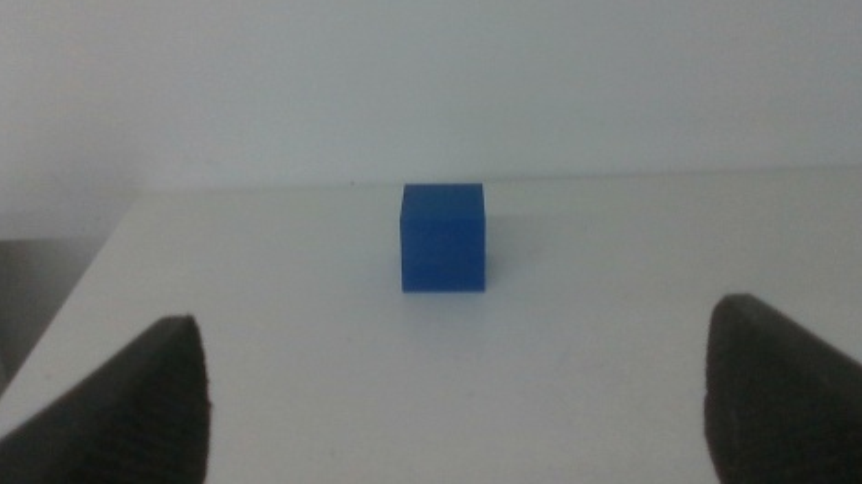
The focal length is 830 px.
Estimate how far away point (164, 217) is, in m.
0.618
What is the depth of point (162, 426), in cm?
10.1
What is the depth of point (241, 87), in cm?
61.4
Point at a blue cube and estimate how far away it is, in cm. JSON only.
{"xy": [442, 209], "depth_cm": 49.3}
